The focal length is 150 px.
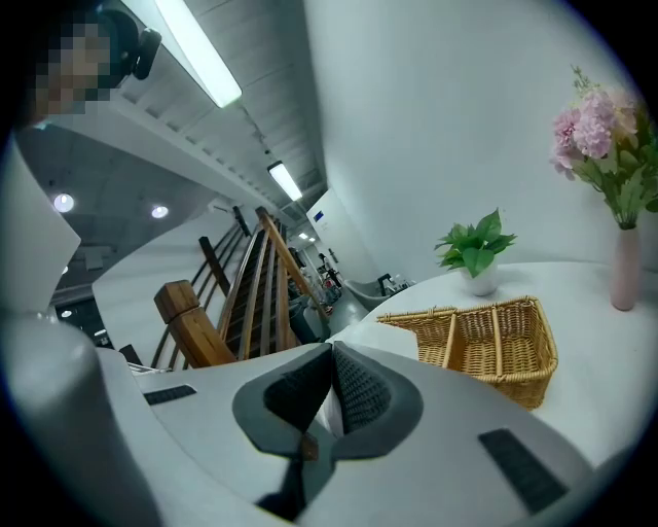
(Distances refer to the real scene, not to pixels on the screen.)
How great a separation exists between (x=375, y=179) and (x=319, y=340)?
6.503 ft

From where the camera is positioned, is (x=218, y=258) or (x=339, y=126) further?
(x=218, y=258)

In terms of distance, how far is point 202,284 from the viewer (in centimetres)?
232.6

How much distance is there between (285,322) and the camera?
1.72 meters

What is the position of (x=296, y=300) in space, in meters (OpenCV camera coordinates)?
(-0.518, 0.472, 2.169)

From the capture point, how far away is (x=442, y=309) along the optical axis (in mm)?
249

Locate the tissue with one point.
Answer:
(327, 406)

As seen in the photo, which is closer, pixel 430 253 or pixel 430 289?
pixel 430 289

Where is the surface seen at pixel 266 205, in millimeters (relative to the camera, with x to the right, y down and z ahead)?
(-1285, -1200, 2783)

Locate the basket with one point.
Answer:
[484, 346]

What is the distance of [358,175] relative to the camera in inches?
49.81

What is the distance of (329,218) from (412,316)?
9.494 ft

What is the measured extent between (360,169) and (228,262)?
3.54 metres

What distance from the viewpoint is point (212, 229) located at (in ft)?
10.59

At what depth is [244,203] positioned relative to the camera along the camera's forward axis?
88.60 inches

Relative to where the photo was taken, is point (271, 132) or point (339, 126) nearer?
point (339, 126)

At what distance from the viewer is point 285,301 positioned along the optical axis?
2003 mm

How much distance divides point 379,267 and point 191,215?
405.5cm

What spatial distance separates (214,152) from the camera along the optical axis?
1.29 metres
